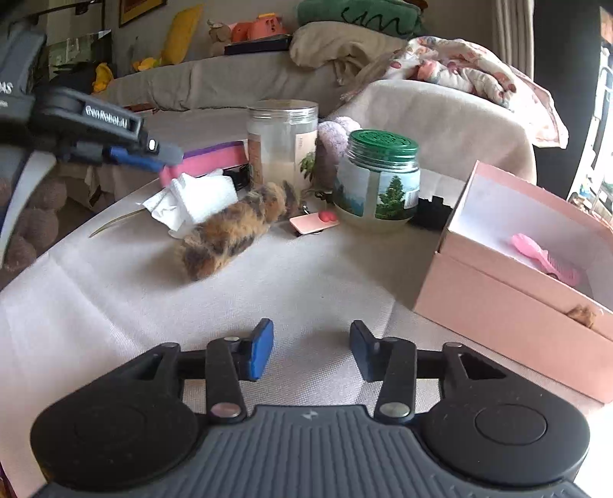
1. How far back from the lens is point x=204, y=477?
36 mm
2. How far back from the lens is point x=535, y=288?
125 mm
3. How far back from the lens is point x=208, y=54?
1183 mm
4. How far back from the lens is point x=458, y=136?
340 mm
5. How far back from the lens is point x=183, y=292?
196 mm
